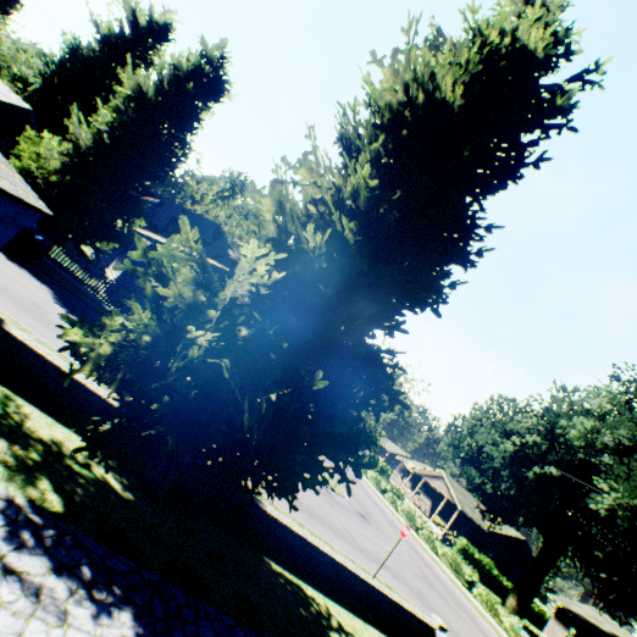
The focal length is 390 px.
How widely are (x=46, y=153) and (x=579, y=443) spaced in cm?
4029

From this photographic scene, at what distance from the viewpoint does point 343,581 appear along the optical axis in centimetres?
1139

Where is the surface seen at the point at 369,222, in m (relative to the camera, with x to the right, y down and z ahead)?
(1.13, -2.12, 8.52)

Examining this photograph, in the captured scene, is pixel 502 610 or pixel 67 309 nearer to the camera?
pixel 67 309

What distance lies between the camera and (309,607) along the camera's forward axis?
951 centimetres

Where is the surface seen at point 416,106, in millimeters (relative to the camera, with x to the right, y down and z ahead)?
(2217, -4767, 8617)

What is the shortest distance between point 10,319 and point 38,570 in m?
8.43

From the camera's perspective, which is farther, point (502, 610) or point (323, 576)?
point (502, 610)

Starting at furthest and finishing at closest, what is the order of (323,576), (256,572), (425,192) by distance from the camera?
(323,576), (256,572), (425,192)

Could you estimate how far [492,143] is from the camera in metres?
8.47

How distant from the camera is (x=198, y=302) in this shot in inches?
304

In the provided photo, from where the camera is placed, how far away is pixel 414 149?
9209mm

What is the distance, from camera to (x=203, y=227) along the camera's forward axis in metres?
37.8

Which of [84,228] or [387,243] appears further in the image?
[84,228]

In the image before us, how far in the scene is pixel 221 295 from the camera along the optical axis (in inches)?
300

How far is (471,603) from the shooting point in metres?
25.2

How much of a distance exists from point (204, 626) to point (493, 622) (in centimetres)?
2697

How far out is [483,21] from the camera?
900 cm

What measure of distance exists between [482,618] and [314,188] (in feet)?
90.2

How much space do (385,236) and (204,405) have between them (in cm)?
530

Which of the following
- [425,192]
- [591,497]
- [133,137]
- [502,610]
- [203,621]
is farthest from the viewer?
[591,497]

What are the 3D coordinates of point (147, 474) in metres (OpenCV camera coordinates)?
(-3.79, 3.44, 8.89)

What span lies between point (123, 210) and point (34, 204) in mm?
18880
